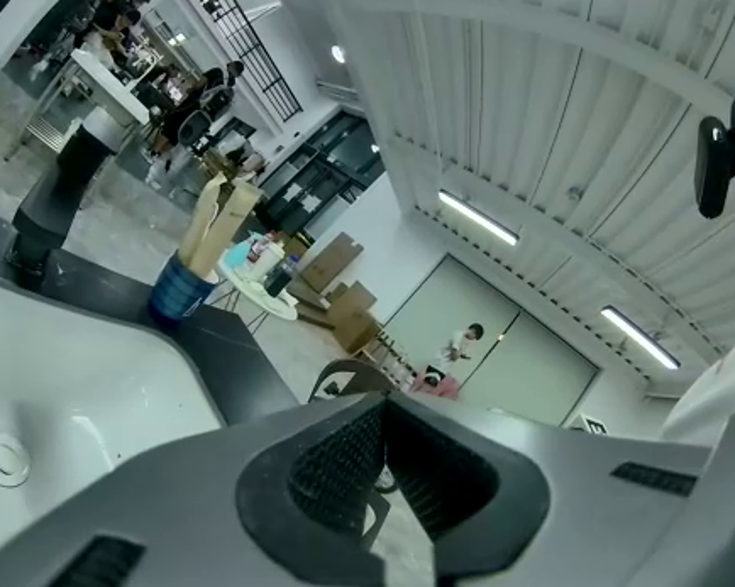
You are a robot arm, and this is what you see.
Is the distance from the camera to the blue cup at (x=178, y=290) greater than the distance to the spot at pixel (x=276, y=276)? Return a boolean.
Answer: false
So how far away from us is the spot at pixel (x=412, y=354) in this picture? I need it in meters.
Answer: Approximately 4.449 meters.
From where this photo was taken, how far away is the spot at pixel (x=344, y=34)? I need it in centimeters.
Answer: I'd estimate 176.2 centimeters.
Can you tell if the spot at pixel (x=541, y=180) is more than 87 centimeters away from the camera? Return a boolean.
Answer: true
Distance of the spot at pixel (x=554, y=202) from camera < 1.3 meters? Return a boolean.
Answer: false
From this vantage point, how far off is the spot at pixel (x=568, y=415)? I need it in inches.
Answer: I'd say 129.7 inches.
